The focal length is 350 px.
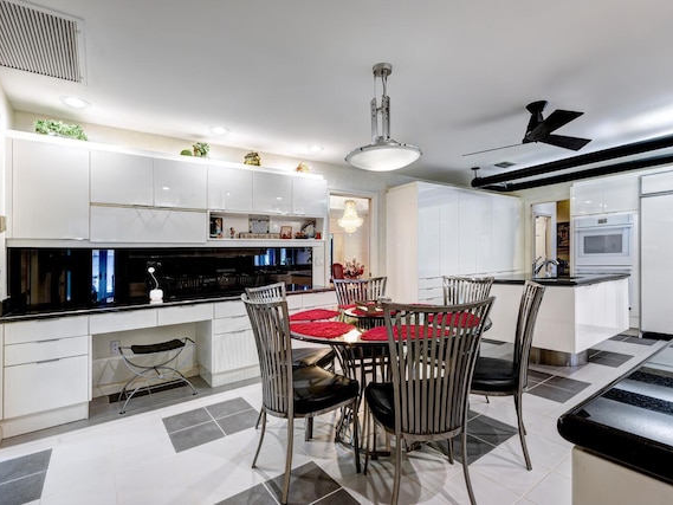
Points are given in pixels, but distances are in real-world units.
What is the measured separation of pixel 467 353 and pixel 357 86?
2.07 m

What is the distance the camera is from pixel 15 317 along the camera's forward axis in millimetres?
2611

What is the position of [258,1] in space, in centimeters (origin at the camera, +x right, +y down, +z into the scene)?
(-39, -128, 182)

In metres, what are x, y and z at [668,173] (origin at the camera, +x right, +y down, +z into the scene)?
(4.28, -1.02, 4.36)

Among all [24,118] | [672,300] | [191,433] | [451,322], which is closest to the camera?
[451,322]

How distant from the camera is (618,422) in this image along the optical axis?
50 cm

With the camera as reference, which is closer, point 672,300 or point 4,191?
point 4,191

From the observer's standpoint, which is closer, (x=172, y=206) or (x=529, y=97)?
(x=529, y=97)

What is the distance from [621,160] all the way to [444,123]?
10.5 ft

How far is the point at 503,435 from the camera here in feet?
7.82

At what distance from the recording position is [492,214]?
5809 mm

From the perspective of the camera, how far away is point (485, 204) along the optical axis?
5.70m

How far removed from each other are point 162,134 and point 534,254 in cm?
613

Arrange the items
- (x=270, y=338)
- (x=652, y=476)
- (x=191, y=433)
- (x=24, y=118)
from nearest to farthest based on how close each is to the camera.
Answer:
(x=652, y=476)
(x=270, y=338)
(x=191, y=433)
(x=24, y=118)

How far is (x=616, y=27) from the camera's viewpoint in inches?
76.8

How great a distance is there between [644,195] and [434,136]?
126 inches

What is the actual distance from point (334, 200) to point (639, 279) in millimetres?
5212

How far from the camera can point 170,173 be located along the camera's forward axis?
3.49 m

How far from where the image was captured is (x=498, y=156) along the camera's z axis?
465cm

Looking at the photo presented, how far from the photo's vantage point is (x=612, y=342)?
4.49 m

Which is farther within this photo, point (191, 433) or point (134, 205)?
point (134, 205)

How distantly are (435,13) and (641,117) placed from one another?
2.78m

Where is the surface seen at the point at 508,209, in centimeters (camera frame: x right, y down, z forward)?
(302, -75, 607)
